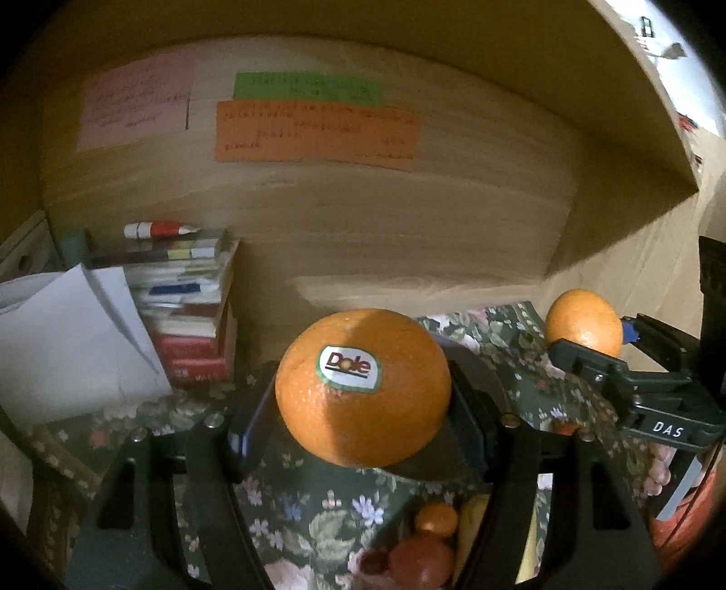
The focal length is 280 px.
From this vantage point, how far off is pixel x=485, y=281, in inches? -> Depth: 16.2 inches.
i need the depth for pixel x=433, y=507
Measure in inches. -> Close to 6.4 inches.
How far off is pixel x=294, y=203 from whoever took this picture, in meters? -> 0.270 meters or so.
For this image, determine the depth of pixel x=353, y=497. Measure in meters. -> Around 0.182 meters.
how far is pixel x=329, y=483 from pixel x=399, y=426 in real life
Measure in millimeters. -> That's roughly 165 millimeters.
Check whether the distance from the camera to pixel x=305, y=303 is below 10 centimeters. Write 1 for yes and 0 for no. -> 0
